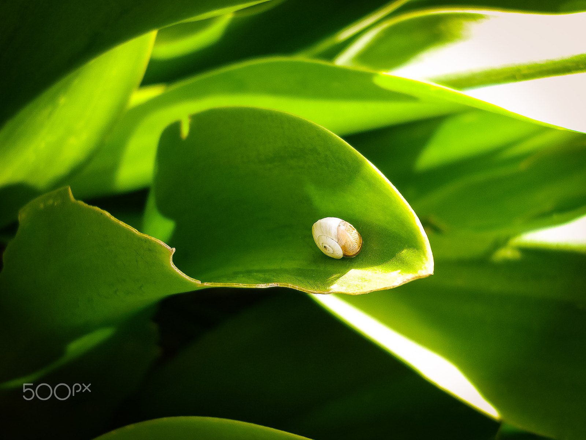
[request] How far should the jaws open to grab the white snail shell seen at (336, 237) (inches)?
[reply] approx. 0.5 in
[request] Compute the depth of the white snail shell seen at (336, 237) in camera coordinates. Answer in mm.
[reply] approx. 132 mm
